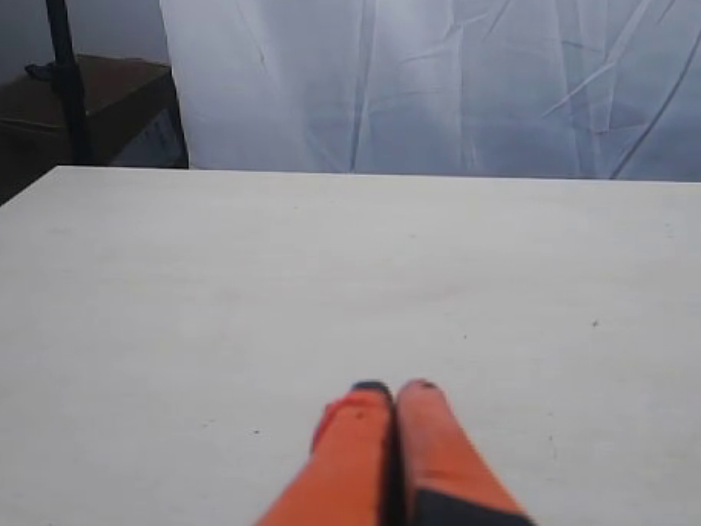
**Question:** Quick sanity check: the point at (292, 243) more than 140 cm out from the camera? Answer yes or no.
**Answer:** no

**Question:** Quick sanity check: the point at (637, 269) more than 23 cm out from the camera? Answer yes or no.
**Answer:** yes

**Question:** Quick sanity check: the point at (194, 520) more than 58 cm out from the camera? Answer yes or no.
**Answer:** no

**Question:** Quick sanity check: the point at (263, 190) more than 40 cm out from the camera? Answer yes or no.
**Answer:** yes

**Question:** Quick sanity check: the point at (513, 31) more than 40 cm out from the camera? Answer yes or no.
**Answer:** yes

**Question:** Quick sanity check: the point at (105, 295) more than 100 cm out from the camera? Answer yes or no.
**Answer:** no

